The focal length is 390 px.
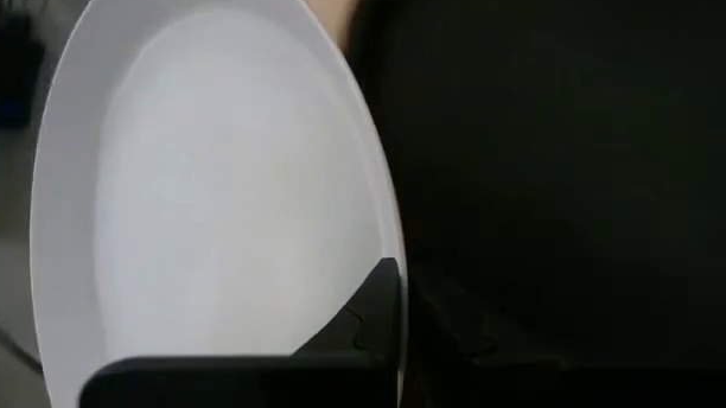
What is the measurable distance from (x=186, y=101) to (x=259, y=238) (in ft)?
0.28

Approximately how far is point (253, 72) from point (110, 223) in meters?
0.13

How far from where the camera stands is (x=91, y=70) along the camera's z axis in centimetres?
20.7

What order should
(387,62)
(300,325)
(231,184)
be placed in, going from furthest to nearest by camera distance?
(387,62)
(231,184)
(300,325)

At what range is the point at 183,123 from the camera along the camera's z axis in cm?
20.3

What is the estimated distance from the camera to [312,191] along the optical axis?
0.517ft

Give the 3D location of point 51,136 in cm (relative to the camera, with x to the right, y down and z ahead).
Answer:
(-17.0, -3.7, 21.1)

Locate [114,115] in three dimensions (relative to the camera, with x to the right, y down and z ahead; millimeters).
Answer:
(-143, -51, 222)

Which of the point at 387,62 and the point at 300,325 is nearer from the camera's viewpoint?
the point at 300,325

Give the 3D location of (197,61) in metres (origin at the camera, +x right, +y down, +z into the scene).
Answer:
(-0.082, -0.071, 0.191)

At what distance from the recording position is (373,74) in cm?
25.0

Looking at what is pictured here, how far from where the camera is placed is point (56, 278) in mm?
208

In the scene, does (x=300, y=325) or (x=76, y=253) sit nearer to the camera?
(x=300, y=325)

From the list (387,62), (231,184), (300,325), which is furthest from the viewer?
(387,62)

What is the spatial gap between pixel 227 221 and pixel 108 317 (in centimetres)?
9.7

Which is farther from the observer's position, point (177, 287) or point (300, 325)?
point (177, 287)

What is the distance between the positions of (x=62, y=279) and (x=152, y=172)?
0.248 ft

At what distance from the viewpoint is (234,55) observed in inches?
6.94

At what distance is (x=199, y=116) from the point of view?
19.5 cm

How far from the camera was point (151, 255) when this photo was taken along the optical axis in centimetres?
21.1

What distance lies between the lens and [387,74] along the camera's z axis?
24.8 cm

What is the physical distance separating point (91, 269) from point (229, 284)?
99 mm

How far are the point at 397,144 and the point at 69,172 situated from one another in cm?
19.1
